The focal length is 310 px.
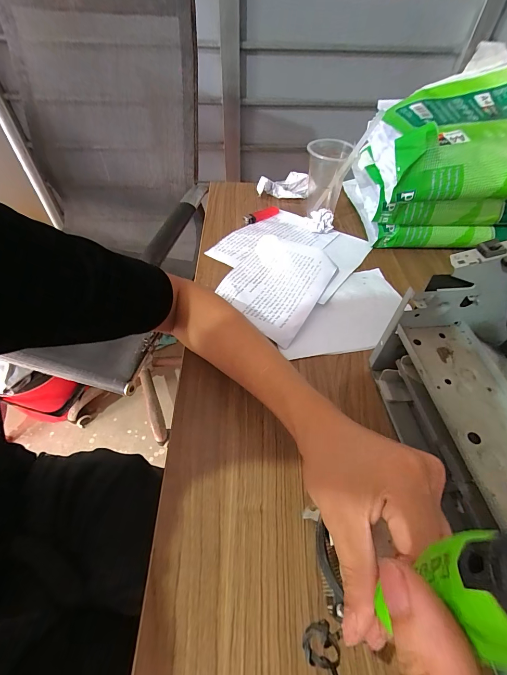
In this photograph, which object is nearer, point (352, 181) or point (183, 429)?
point (183, 429)

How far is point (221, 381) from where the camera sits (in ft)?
1.193

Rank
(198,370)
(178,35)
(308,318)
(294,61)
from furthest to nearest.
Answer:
(294,61)
(178,35)
(308,318)
(198,370)

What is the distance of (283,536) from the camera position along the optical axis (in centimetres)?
27.3

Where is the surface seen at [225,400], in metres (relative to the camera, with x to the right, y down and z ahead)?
(-0.032, 0.072, 0.352)

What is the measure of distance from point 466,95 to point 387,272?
0.973 ft

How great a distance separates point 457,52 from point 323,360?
1.246 metres

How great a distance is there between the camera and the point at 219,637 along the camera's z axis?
232mm

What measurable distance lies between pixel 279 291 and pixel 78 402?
0.843 m

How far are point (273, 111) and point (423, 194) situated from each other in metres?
0.824

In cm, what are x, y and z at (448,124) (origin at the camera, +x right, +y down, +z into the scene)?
(28.2, -30.8, 44.5)

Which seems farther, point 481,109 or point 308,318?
point 481,109

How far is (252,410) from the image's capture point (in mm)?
345

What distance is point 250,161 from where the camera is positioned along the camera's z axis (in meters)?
1.113

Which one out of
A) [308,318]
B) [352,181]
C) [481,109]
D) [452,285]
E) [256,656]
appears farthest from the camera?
[352,181]

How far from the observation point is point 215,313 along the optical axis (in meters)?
0.325

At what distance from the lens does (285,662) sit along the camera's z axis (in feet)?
0.741

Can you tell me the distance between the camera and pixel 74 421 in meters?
1.032

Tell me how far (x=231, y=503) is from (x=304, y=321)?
0.238 meters

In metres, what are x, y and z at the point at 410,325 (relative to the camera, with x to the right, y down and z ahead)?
(0.162, -0.012, 0.317)

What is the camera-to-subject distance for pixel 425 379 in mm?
282

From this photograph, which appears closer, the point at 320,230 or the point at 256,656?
the point at 256,656

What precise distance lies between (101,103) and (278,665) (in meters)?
1.029
